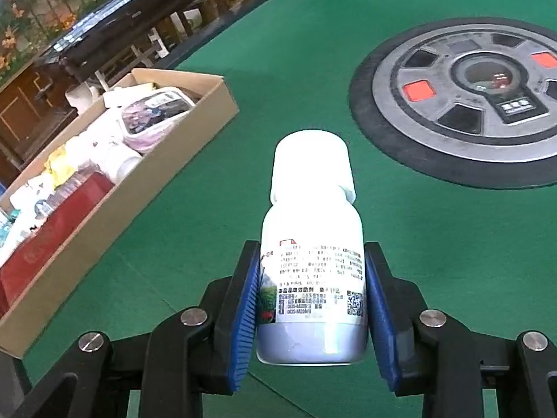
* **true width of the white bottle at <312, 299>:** 0.031 m.
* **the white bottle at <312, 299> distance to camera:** 0.089 m.
